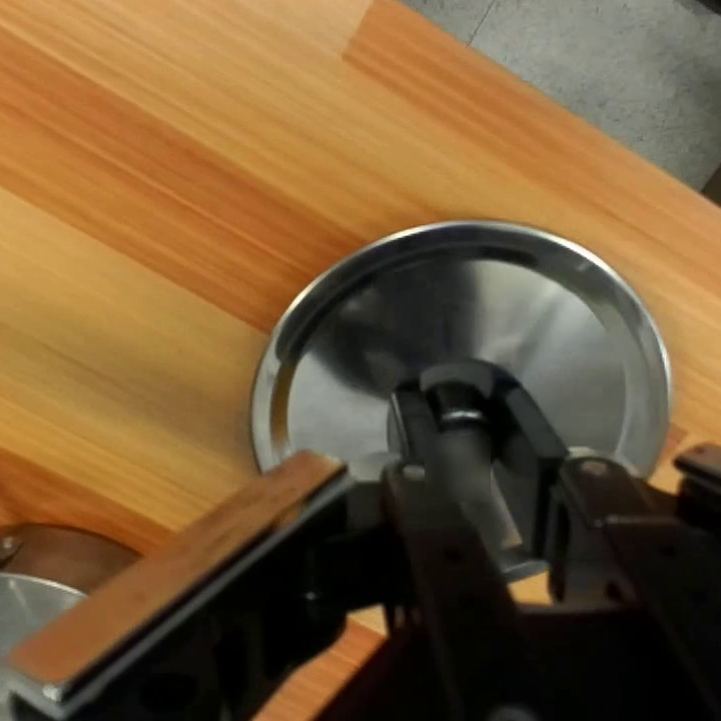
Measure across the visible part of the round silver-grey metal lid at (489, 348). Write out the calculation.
Physical span ~ 9.0 cm
Opposite edges: (264, 351), (664, 346)
Span in the image = sqrt((664 - 264)**2 + (351 - 346)**2) = 400 px
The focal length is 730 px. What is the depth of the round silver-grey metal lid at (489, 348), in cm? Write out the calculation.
Distance = focal length * physical span / span in the image = 730 * 9.0 / 400 = 16.4 cm
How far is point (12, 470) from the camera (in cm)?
18.3
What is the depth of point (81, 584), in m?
0.161
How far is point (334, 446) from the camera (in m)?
0.179
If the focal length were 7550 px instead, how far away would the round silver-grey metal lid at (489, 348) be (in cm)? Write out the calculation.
Distance = focal length * physical span / span in the image = 7550 * 9.0 / 400 = 169.9 cm
